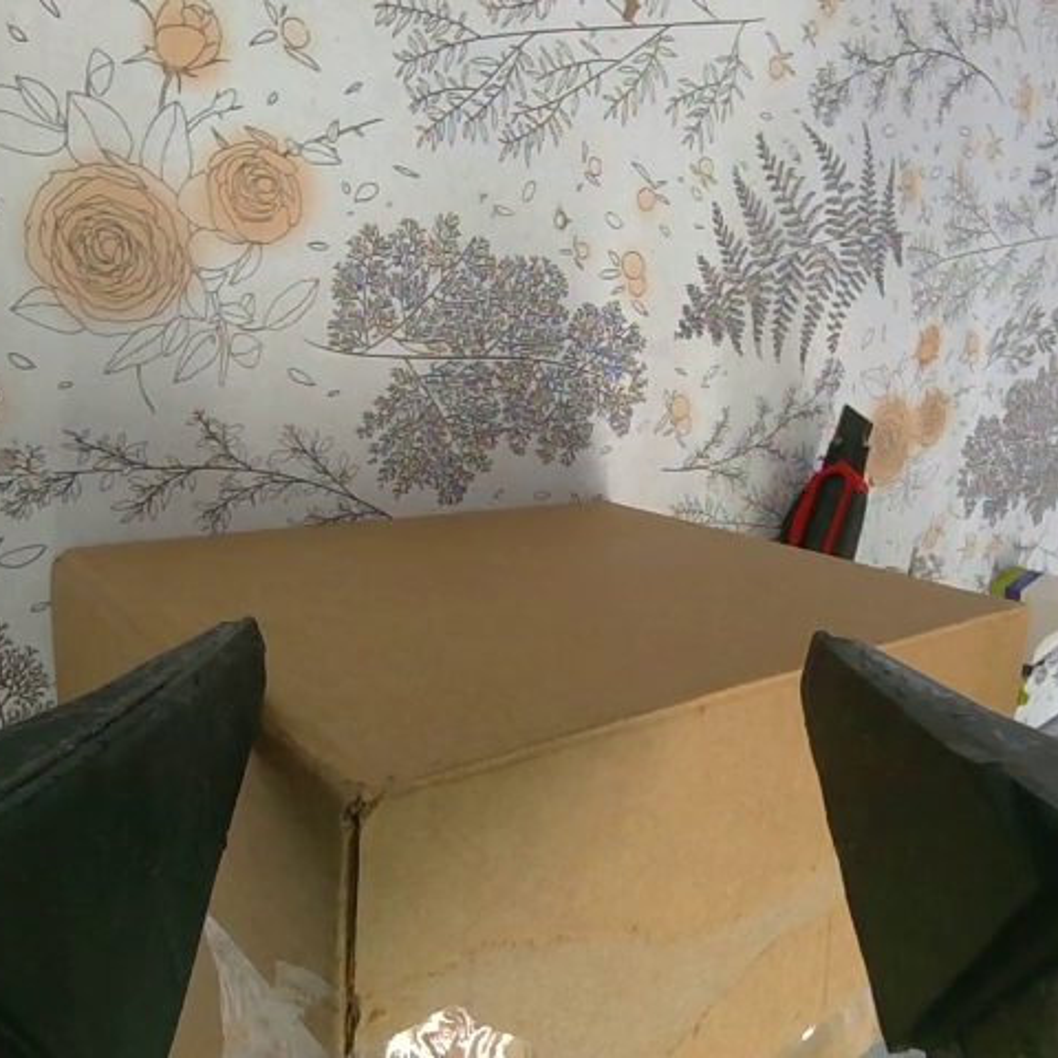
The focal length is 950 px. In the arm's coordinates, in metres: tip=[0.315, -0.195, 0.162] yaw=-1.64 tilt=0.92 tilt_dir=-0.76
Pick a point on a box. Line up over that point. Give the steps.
Box: pixel (527, 865)
Going straight down, the gripper lands at: (196, 518)
Offset right in the image ≈ -0.008 m (measured parallel to the ground, though from here the point appears right of the landing spot)
Offset up in the image ≈ -0.031 m
Image right, in the arm's axes = (cos(yaw), sin(yaw)) = (cos(-1.64), sin(-1.64)) = (-0.069, -0.998)
Image up, in the arm's axes = (-sin(yaw), cos(yaw)) = (0.998, -0.069)
Move = offset right × image right + offset up × image up = -0.008 × (-0.069, -0.998) + (-0.031) × (0.998, -0.069) = (-0.030, 0.010) m
Goal = tip + move = (0.315, -0.195) + (-0.030, 0.010) = (0.285, -0.185) m
Distance to move = √((-0.030)² + 0.010²) = 0.032 m
Lined up already (within 0.02 m)? 0.032 ≥ 0.02, so no
